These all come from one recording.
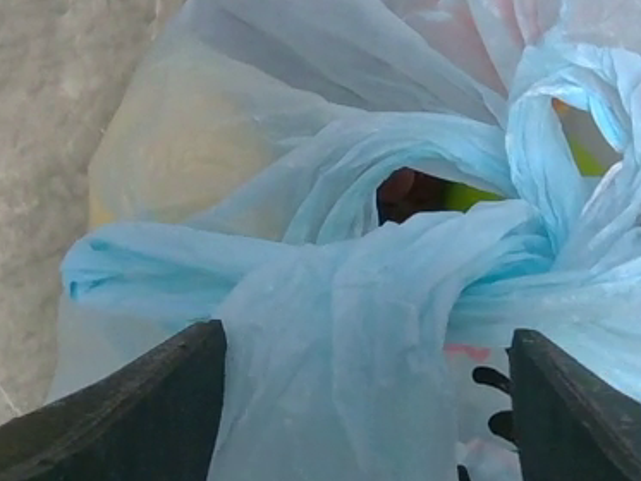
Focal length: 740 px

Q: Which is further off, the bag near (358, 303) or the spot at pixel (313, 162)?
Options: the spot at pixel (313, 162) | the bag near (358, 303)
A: the spot at pixel (313, 162)
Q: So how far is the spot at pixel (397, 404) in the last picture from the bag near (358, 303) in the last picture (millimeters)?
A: 21 millimeters
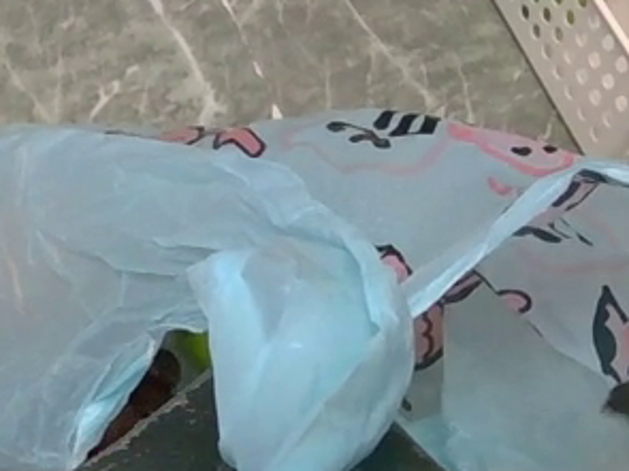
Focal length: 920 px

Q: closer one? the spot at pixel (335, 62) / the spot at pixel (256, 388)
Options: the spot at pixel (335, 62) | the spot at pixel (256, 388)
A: the spot at pixel (256, 388)
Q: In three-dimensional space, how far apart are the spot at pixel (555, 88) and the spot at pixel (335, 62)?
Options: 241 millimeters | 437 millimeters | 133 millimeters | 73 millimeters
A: 133 millimeters
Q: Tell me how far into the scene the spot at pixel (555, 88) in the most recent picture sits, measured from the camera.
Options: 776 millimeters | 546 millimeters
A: 546 millimeters
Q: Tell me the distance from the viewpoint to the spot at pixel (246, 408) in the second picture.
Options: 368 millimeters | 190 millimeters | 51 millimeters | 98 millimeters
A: 98 millimeters
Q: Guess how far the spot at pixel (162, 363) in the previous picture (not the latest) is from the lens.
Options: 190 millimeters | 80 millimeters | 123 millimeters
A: 123 millimeters
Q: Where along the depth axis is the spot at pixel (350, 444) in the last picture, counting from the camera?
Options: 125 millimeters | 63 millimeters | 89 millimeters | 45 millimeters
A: 89 millimeters
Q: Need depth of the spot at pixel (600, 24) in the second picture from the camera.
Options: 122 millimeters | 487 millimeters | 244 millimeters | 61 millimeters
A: 487 millimeters
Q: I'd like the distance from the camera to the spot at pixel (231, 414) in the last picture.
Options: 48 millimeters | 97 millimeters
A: 97 millimeters
